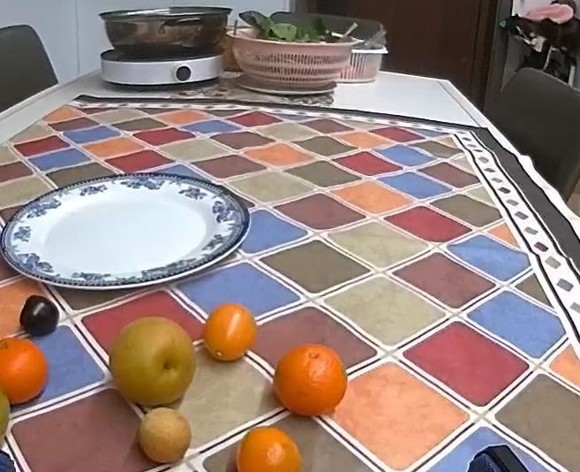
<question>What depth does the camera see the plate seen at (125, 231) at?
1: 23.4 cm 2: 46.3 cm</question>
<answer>2</answer>
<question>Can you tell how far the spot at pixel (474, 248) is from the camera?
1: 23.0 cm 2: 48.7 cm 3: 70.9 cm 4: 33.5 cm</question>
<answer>2</answer>
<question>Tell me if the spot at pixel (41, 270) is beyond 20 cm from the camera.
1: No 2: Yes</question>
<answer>2</answer>
